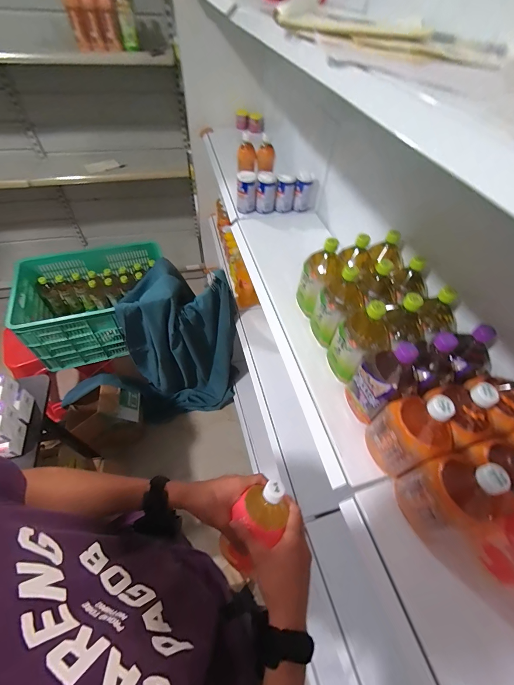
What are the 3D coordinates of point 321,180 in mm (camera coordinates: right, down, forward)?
(225, -563, 1020)

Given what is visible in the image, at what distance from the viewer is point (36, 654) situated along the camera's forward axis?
20.0cm

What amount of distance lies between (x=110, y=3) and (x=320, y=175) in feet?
3.676

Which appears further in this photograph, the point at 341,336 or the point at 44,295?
the point at 44,295

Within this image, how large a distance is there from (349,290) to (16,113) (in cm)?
215.2

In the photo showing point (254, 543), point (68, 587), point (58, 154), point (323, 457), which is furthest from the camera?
point (58, 154)

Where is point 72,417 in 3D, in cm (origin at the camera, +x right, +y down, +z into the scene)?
(-88.5, 35.8, 140.5)

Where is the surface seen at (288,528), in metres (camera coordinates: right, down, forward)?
(0.048, 0.286, 0.450)

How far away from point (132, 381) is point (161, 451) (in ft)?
1.460

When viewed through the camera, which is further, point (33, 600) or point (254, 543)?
point (254, 543)

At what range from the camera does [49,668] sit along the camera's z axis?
0.196 m

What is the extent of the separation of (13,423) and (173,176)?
1.525m

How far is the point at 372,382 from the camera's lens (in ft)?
1.681

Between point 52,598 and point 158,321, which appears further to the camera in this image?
point 158,321

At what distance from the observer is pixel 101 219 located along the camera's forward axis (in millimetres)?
2210

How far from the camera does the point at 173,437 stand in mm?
1612

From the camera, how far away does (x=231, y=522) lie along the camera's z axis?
44.8cm

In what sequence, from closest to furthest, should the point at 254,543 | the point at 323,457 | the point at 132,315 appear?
the point at 254,543 → the point at 323,457 → the point at 132,315

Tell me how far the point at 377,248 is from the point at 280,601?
70.6cm

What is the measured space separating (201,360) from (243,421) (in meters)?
0.407

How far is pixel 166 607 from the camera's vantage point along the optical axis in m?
0.334

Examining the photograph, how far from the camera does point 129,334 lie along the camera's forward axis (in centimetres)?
125.6

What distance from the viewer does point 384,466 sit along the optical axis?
0.522 m
